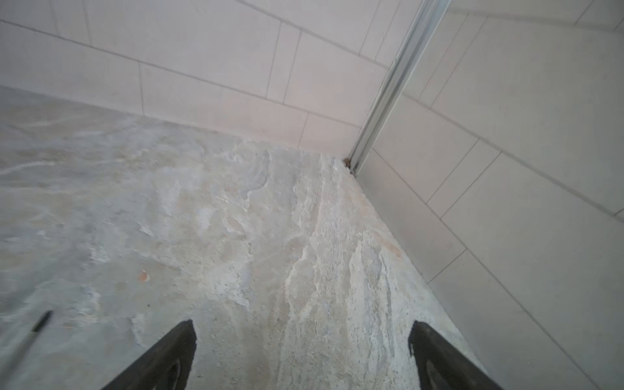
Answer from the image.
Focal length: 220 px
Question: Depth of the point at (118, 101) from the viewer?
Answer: 37.1 cm

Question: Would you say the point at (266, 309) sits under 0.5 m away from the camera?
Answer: yes

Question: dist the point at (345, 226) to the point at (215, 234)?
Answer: 18.7 cm

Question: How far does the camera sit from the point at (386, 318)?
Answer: 24.0 cm

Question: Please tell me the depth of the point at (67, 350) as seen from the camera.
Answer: 14.3 cm

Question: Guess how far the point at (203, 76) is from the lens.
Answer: 38.6 cm

